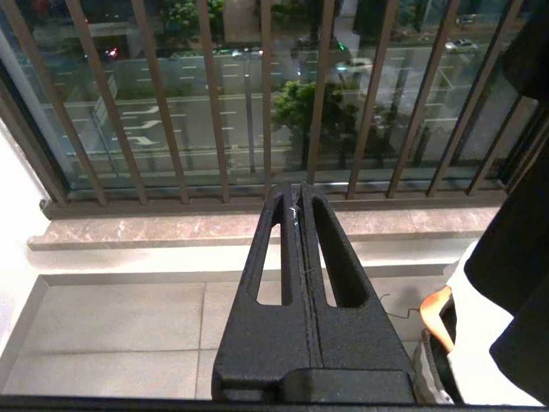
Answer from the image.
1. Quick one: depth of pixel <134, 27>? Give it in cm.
Roughly 76.5 cm from the viewpoint.
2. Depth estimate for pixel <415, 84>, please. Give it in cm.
It's roughly 89.7 cm from the lens.
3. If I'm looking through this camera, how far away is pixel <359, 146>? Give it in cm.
Around 100.8 cm.
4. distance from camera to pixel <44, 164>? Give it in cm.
About 102.0 cm.
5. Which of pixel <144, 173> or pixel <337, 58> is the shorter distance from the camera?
Looks like pixel <337, 58>.
